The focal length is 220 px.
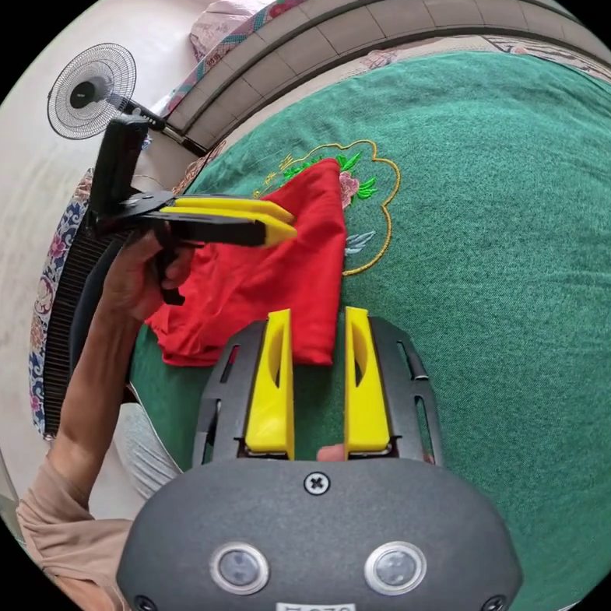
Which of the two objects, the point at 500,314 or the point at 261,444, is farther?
the point at 500,314

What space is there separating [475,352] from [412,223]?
0.441ft

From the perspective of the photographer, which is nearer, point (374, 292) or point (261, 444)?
point (261, 444)

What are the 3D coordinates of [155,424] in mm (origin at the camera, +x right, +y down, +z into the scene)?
(-414, 310, 462)

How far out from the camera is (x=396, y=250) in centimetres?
19.9

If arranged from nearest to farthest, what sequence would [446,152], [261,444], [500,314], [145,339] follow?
1. [261,444]
2. [500,314]
3. [446,152]
4. [145,339]

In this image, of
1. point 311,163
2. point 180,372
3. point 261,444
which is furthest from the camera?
point 180,372

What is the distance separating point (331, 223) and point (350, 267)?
56 millimetres

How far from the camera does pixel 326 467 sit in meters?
0.046

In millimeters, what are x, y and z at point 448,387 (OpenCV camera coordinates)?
(111, 63, 140)

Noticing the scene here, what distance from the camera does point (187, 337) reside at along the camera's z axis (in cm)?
36.9

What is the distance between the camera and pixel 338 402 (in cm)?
20.0

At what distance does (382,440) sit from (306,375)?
0.178 m

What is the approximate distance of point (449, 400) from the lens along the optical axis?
0.136 m

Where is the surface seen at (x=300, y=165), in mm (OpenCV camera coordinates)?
(-14, -253, 353)

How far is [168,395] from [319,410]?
1.357ft

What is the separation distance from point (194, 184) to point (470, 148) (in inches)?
37.36

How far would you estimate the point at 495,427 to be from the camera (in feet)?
0.348

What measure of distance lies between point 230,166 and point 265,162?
207 mm

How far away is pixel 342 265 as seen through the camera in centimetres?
23.0

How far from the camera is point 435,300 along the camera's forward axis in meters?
0.164

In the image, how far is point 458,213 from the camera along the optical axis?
0.163 m

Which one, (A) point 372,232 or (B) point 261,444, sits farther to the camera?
(A) point 372,232
